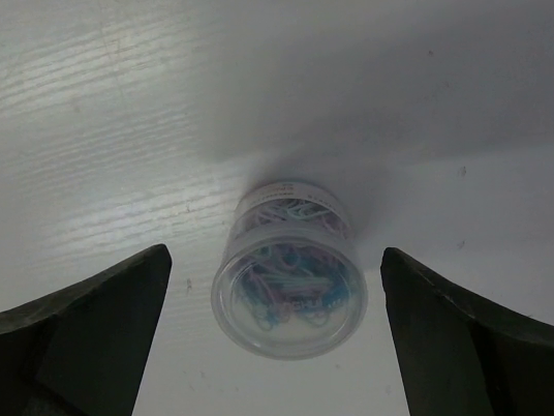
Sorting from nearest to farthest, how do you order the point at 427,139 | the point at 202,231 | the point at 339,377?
the point at 427,139 → the point at 202,231 → the point at 339,377

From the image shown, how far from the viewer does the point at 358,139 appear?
0.585ft

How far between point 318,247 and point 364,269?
0.069 meters

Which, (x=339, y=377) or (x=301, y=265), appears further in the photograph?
(x=339, y=377)

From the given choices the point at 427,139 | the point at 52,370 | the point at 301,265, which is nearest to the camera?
the point at 52,370

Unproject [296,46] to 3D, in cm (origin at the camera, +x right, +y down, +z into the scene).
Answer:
(0.8, -6.5, 16.2)

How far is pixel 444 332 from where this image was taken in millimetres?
86

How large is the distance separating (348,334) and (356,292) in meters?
0.021

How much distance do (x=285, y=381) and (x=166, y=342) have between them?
7.6 centimetres

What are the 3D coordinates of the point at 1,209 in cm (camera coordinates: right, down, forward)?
(-13.5, 0.1, 20.0)

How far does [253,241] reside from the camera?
15.1 cm

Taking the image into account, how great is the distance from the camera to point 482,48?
0.159m

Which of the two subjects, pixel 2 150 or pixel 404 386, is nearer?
pixel 404 386

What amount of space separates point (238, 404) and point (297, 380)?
43 mm

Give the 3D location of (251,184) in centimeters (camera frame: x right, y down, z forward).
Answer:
(-1.2, -1.1, 19.0)

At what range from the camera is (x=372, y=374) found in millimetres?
243

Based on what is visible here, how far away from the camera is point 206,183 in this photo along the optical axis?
19.0 centimetres

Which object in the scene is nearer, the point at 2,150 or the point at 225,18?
the point at 225,18

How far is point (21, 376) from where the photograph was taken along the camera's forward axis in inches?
2.75

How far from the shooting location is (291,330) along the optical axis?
170 millimetres

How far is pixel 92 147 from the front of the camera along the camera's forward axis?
18.4 cm

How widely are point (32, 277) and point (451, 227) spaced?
219mm

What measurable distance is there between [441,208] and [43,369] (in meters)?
0.171
